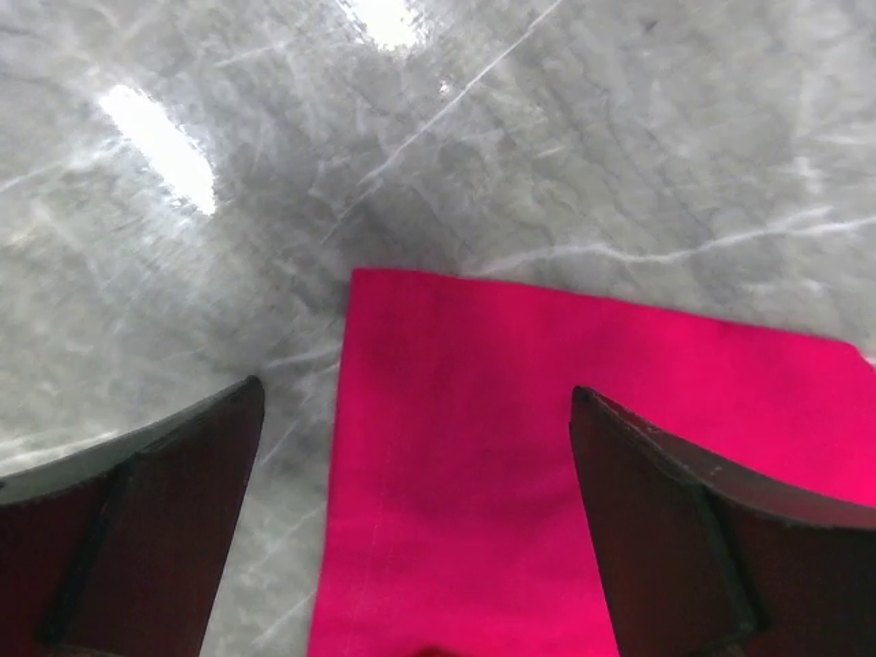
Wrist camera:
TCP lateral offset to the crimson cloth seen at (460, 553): 15 mm right
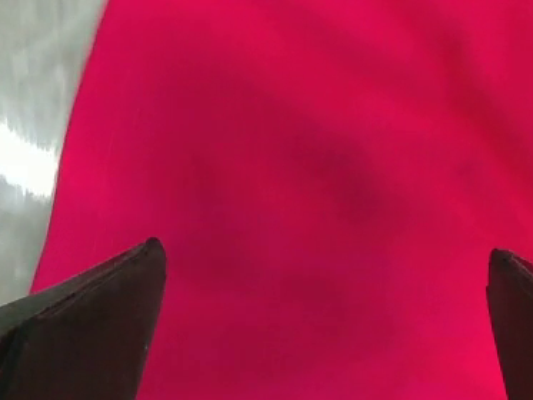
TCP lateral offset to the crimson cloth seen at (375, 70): 16 mm right
